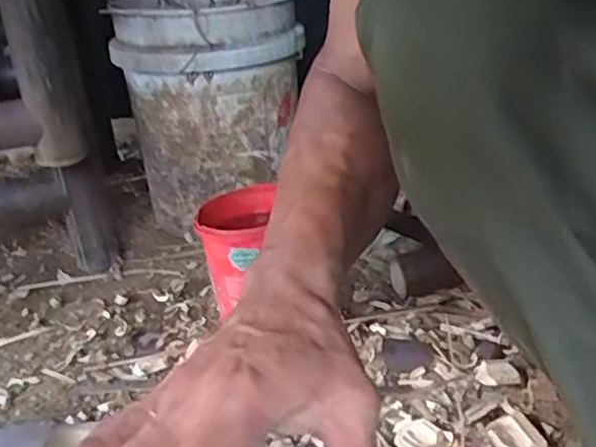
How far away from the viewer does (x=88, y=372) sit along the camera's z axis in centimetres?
78.9

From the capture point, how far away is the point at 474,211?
211 mm

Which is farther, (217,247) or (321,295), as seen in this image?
(217,247)

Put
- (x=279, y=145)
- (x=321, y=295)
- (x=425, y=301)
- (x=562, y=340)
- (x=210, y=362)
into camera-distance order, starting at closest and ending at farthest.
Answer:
1. (x=562, y=340)
2. (x=210, y=362)
3. (x=321, y=295)
4. (x=425, y=301)
5. (x=279, y=145)

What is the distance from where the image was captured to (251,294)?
30.4cm

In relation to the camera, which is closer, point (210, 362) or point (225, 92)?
point (210, 362)

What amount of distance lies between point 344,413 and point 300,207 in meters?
0.12

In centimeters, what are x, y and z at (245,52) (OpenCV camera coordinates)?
(-7.6, -24.9, 95.3)

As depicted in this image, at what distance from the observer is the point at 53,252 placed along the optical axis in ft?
3.62

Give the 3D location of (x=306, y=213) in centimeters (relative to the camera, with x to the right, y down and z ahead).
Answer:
(0.5, -0.5, 34.5)

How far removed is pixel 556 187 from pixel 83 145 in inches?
31.61

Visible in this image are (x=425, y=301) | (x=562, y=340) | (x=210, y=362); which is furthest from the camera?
(x=425, y=301)

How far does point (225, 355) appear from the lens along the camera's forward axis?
26.7cm

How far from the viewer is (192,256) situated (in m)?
1.03

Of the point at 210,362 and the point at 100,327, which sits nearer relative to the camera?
the point at 210,362

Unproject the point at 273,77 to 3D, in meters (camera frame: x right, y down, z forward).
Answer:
(-0.038, -0.224, 1.007)

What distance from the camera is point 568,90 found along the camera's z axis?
0.604 feet

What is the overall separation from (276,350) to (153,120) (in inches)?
31.98

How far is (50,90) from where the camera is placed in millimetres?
830

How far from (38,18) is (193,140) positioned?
0.944ft

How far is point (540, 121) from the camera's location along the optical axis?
0.19 meters

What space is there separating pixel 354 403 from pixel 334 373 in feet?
0.05

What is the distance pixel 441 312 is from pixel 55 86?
0.56m
